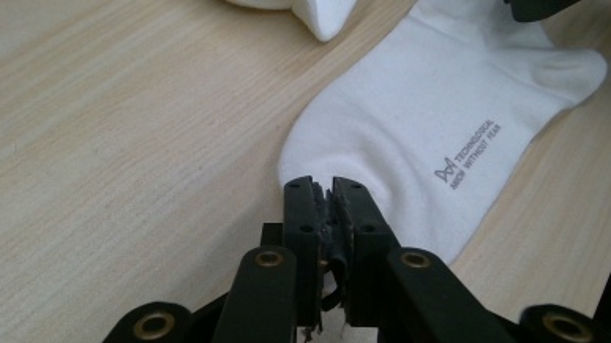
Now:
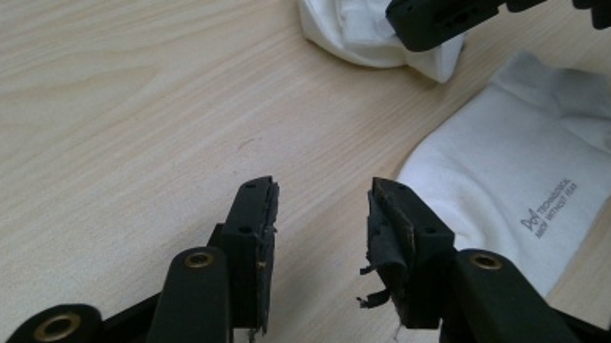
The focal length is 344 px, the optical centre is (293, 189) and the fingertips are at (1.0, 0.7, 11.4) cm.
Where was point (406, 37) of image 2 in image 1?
out of view
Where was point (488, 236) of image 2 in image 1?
[394, 191]
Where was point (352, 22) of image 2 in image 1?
out of view
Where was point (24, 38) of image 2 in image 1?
out of view
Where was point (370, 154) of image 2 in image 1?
[263, 111]
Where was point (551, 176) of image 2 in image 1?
[473, 118]
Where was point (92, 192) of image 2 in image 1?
out of view
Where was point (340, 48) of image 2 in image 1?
out of view
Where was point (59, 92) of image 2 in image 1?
out of view
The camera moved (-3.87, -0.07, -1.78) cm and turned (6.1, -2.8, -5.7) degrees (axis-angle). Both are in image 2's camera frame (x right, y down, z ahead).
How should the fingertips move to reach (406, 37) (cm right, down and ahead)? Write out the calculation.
Match in image 1: out of view, so can't triangulate
Depth by eye ≈ 15.2 cm
Right of the camera = (x − centre x) × depth ÷ focal length = (406 − 293) × 15.2 ÷ 344 = 5.0 cm
Down from the camera = (y − centre y) × depth ÷ focal length = (37 − 189) × 15.2 ÷ 344 = -6.7 cm
Offset = (right, down, depth) − fingertips = (5.0, -6.7, 15.2) − (1.0, 0.7, 11.4) = (4.0, -7.4, 3.8) cm
Is that point where the fingertips would close? no
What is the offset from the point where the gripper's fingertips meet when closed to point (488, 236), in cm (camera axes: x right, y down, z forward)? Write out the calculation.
Match in image 1: (394, 191)
Lens distortion: small
Corrected for the turn = (394, 191) rotated by (-6.1, 2.8, 5.7) degrees = (411, 239)
Disparity in x = 411 − 488 = -77 px
Pixels from centre = 411 − 293 = 118 px
Depth = (focal length × move right − pixels from centre × move ahead) ÷ disparity = (344 × (-3.87) − 118 × (-1.78)) ÷ (-77) = (-1331.28 − (-210.04)) ÷ (-77) = -1121.24 ÷ (-77) = 14.6 cm
Right of the camera = (x − centre x) × depth ÷ focal length = (488 − 293) × 14.6 ÷ 344 = 8.3 cm
Down from the camera = (y − centre y) × depth ÷ focal length = (236 − 189) × 14.6 ÷ 344 = 2.0 cm
Offset = (right, down, depth) − fingertips = (8.3, 2.0, 14.6) − (1.0, 0.7, 11.4) = (7.3, 1.3, 3.2) cm
Is that point where the fingertips would close? no
